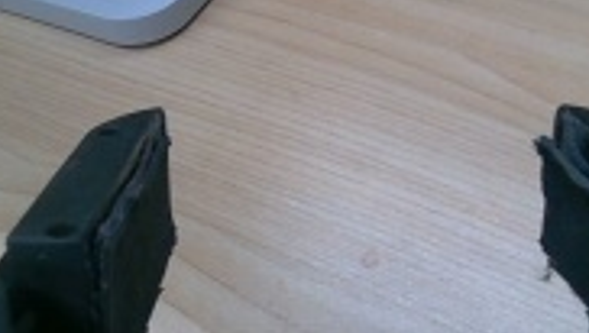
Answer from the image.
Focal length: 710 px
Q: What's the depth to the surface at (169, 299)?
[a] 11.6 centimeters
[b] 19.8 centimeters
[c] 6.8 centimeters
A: b
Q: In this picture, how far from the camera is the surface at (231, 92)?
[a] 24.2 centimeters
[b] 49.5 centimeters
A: a
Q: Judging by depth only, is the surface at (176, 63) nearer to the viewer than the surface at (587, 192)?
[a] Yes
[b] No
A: b
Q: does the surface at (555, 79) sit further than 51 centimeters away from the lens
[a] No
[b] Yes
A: a
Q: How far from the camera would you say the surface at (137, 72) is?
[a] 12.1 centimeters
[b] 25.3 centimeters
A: b
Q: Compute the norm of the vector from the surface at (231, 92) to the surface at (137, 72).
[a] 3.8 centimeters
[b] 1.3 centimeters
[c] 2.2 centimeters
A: a
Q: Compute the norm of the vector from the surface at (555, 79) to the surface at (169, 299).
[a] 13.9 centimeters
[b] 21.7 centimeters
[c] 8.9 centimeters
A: a
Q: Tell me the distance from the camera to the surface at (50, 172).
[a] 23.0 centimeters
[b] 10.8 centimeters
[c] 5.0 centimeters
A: a
